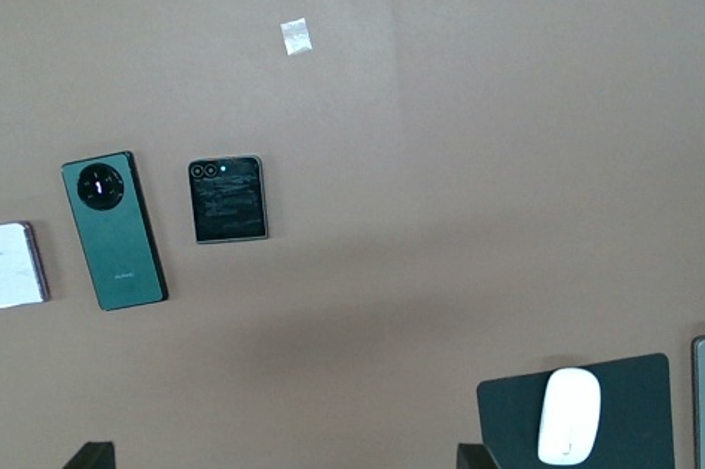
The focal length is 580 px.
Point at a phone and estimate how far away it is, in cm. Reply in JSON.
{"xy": [105, 195], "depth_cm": 57.4}
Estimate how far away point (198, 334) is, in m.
0.61
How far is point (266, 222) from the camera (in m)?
0.58
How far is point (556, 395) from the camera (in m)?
0.60
